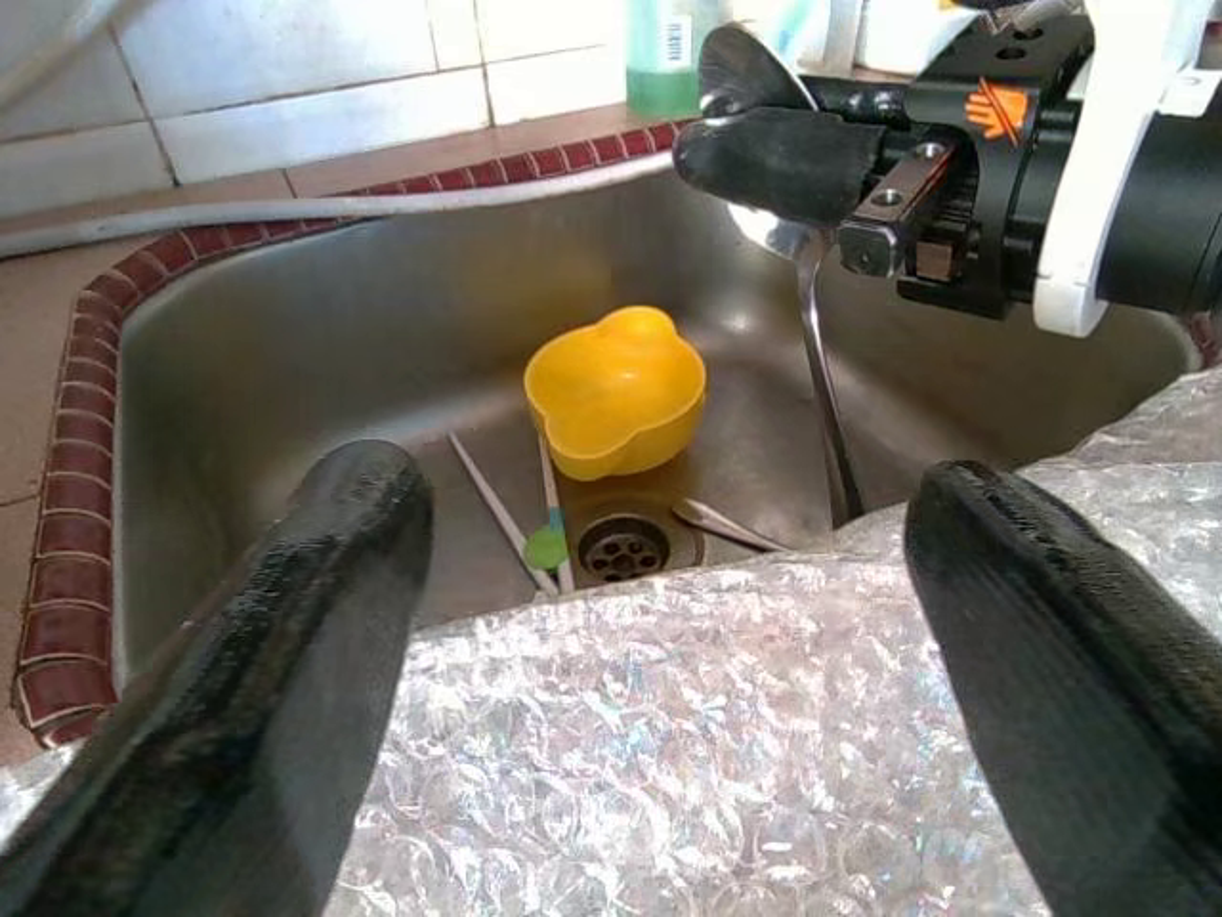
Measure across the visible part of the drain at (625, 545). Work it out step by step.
Real size ≈ 5.1 cm
Opposite edges: (580, 557), (667, 535)
Apparent size = √((667 - 580)² + (557 - 535)²) = 90 px
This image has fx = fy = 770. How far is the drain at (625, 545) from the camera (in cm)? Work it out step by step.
Depth = focal length × real size / apparent size = 770 × 5.1 / 90 = 43.6 cm
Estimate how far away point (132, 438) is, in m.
0.296
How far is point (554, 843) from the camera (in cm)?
11.5
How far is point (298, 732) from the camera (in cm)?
6.3
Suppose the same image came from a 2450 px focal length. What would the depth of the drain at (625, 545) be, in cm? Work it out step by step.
Depth = focal length × real size / apparent size = 2450 × 5.1 / 90 = 138.8 cm
